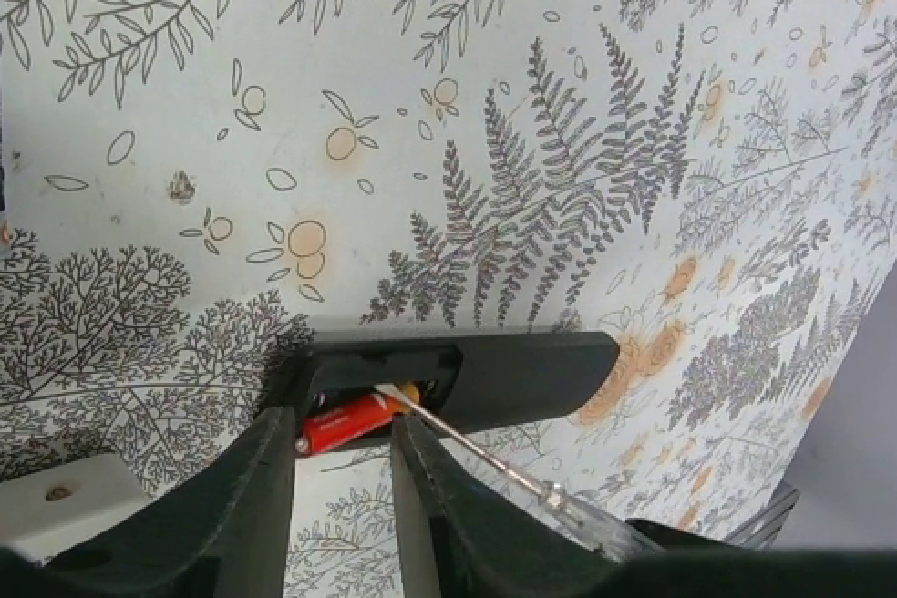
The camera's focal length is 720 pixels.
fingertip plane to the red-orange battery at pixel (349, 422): 25 mm.
